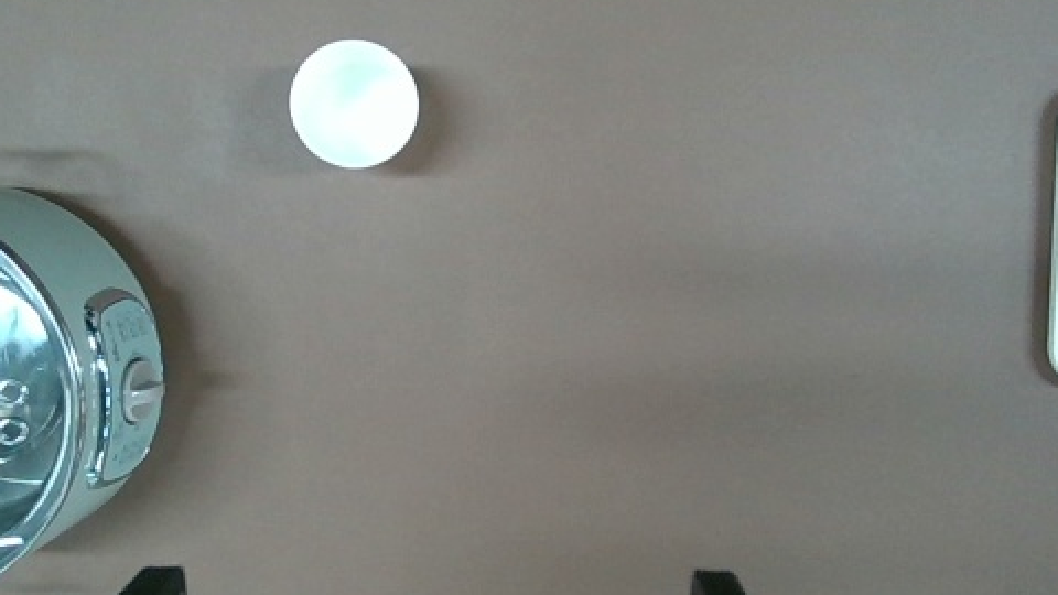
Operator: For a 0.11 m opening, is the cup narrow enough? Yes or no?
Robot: Yes.
